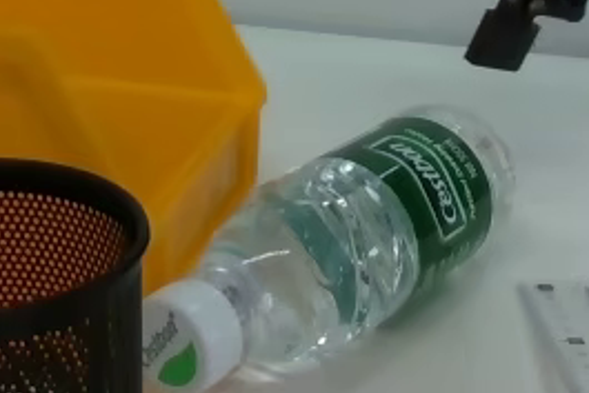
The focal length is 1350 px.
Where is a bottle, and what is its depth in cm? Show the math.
Position in the image: (330, 249)
Opposite edges: (275, 183), (369, 329)
Size in the image = sqrt((369 - 275)^2 + (329 - 183)^2) = 174 px
Physical size ≈ 5.6 cm
Distance from the camera = focal length * physical size / size in the image = 1350 * 5.6 / 174 = 43.4 cm
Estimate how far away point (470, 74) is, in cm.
73.6
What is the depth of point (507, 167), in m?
0.50
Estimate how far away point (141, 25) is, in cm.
51.7
